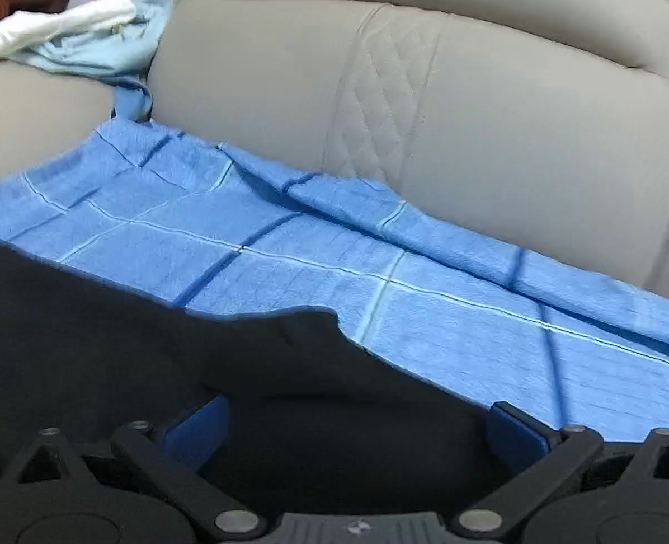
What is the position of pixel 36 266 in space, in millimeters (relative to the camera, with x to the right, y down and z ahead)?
(-175, -7, 202)

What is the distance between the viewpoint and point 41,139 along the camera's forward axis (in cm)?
36.5

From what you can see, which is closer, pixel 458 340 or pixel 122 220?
pixel 458 340

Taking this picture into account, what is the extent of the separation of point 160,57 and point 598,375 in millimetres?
599

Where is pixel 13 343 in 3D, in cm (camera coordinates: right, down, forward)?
(-15.7, 3.1, 15.8)

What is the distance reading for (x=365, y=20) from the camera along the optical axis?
383mm

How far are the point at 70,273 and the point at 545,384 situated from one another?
0.26 metres

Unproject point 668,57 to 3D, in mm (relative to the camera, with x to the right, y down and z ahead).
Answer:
(371, -257, 318)

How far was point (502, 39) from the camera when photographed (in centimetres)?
35.2

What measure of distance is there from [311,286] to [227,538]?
0.20 m

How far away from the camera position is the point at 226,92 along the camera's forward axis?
0.44 meters

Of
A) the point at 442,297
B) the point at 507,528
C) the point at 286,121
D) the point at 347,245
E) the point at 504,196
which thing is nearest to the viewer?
the point at 507,528

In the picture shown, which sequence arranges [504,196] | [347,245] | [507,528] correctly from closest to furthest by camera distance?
[507,528]
[347,245]
[504,196]

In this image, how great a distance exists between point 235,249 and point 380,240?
0.352 feet

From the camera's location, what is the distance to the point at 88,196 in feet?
1.15

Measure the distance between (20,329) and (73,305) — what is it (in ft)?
0.11

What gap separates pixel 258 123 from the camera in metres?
0.42

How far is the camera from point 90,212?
309 mm

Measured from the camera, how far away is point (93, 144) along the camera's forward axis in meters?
0.41

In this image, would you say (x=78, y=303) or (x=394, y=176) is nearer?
(x=78, y=303)

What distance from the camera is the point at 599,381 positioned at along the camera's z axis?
192 millimetres

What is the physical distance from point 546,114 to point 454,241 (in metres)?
0.17

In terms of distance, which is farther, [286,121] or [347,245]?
[286,121]
